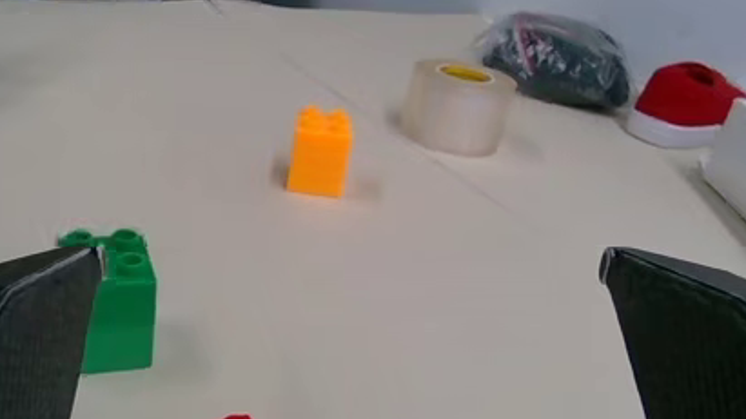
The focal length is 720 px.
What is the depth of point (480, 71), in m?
0.516
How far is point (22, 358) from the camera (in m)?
0.074
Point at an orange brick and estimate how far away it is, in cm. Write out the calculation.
Position in the image: (322, 155)
Edges: (314, 195), (328, 114)
Span in pixels = sqrt((328 - 314)^2 + (195 - 114)^2) = 82 px
Real span: about 4.6 cm
Distance = focal length * real span / span in pixels = 720 * 4.6 / 82 = 40.4 cm
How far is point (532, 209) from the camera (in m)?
0.433
